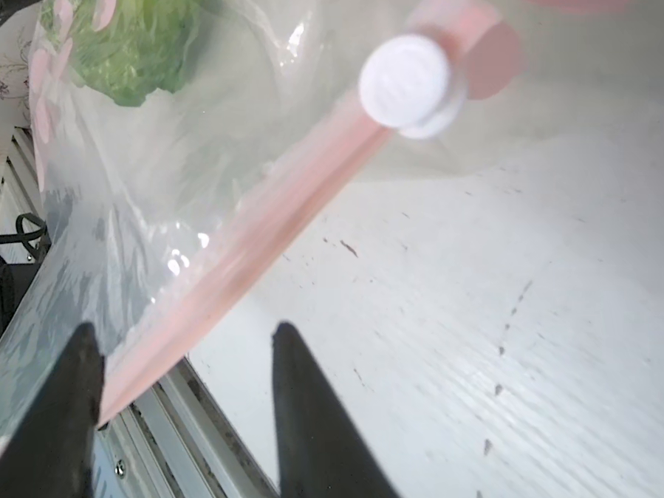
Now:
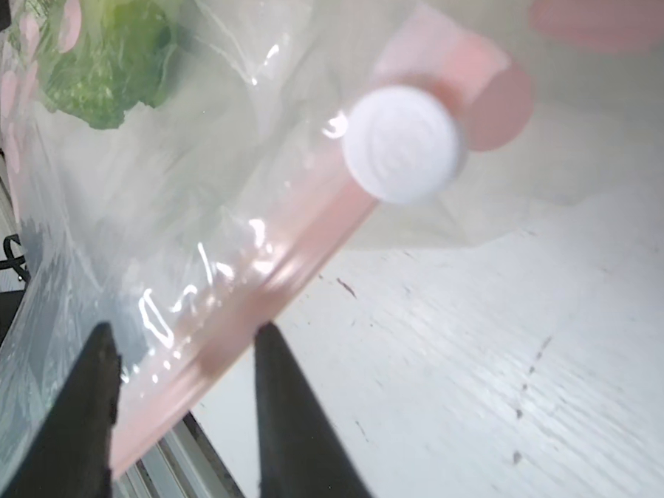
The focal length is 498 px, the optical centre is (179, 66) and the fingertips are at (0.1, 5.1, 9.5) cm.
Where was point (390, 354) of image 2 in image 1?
[387, 306]
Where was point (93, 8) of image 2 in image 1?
out of view
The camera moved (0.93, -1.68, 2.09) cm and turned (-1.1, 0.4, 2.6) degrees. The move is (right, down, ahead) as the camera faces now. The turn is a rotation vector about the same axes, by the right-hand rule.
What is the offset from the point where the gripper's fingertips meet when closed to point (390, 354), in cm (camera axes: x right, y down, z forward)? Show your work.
In image 1: (387, 306)
Lens distortion: small
Without the rotation = (387, 306) rotated by (1.1, -0.4, -2.6) degrees = (391, 284)
Parallax in y = 284 − 354 = -70 px
Pixels from centre = 284 − 66 = 218 px
Depth = (focal length × move down − pixels from centre × move ahead) ÷ parallax = (498 × (-1.68) − 218 × 2.09) ÷ (-70) = (-836.64 − 455.62) ÷ (-70) = -1292.26 ÷ (-70) = 18.5 cm
Right of the camera ≈ 7.8 cm
Down from the camera ≈ 10.0 cm
Offset = (right, down, depth) − fingertips = (7.8, 10.0, 18.5) − (0.1, 5.1, 9.5) = (7.7, 4.9, 9.0) cm
Would the fingertips close on that exact spot? no
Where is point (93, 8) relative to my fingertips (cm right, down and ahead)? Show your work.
In image 1: out of view, so can't triangulate
Estimated depth ≈ 19.5 cm
Right of the camera ≈ -3.4 cm
Down from the camera ≈ -2.1 cm
Offset = (right, down, depth) − fingertips = (-3.4, -2.1, 19.5) − (0.1, 5.1, 9.5) = (-3.5, -7.2, 10.0) cm
Would the fingertips close on that exact spot? no
